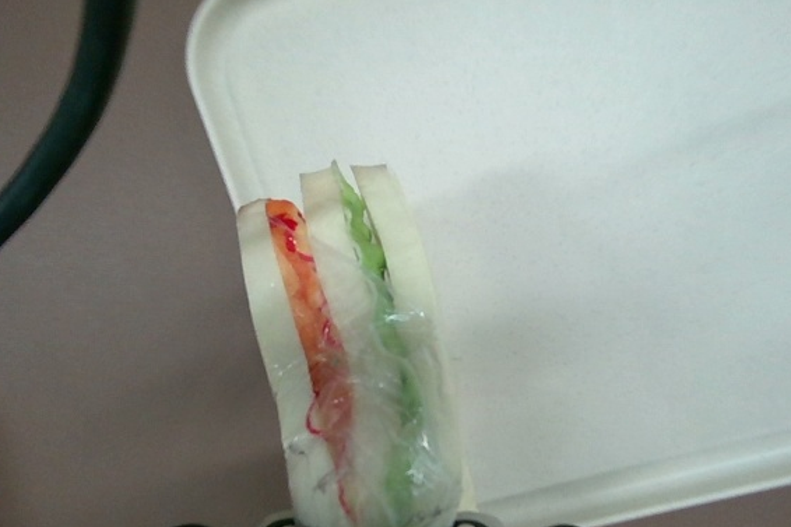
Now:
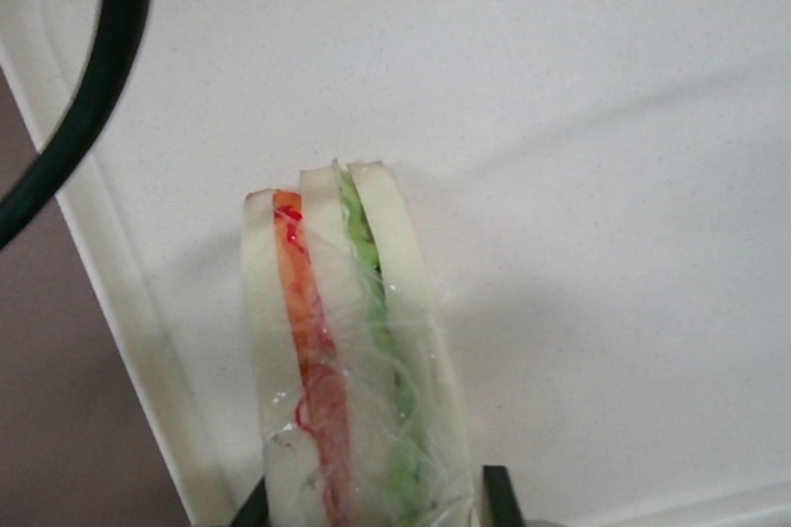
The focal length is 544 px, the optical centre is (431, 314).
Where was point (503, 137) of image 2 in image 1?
[568, 151]
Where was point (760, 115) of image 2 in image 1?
[775, 126]
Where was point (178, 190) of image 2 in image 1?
hidden
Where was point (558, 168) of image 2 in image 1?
[611, 173]
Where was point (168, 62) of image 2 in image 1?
[313, 103]
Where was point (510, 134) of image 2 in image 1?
[573, 148]
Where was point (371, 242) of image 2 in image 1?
moved
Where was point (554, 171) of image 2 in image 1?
[608, 175]
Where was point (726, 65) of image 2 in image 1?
[745, 88]
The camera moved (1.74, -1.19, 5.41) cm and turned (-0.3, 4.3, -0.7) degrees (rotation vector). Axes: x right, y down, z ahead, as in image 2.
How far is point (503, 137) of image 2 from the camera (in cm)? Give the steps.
Same point in image 1: (568, 151)
Lens distortion: small
Without the rotation = (568, 151) rotated by (0.3, -4.3, 0.7) degrees = (527, 152)
Parallax in x = 527 - 503 = 24 px
Pixels from centre = 527 - 431 = 96 px
Depth = (focal length * move right - pixels from centre * move ahead) / parallax = (544 * 1.74 - 96 * 5.41) / 24 = (946.56 - 519.36) / 24 = 427.2 / 24 = 17.8 cm
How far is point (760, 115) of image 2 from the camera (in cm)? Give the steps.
Same point in image 1: (775, 126)
Lens distortion: small
Without the rotation = (775, 126) rotated by (0.3, -4.3, 0.7) degrees = (723, 135)
Parallax in x = 723 - 760 = -37 px
Pixels from centre = 723 - 431 = 292 px
Depth = (focal length * move right - pixels from centre * move ahead) / parallax = (544 * 1.74 - 292 * 5.41) / (-37) = (946.56 - 1579.72) / (-37) = -633.16 / (-37) = 17.1 cm
